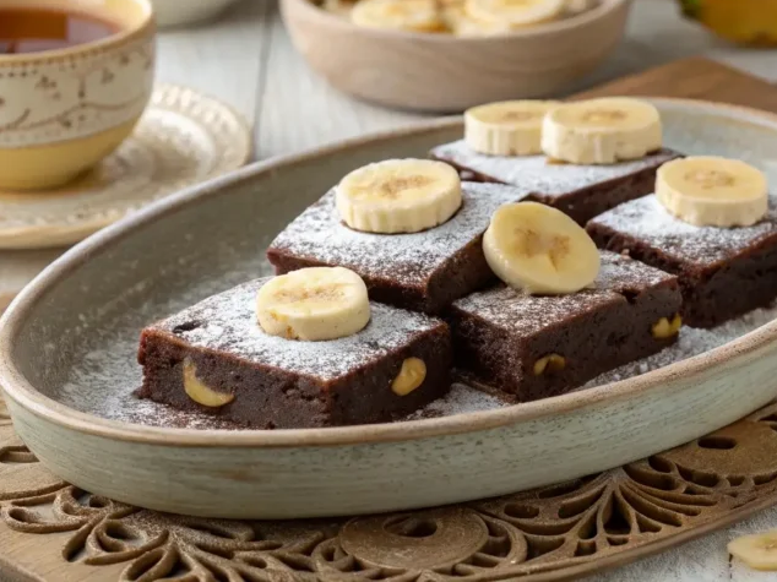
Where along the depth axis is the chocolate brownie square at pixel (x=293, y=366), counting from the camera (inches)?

25.3 inches

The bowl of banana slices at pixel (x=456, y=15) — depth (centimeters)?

92.3 centimeters

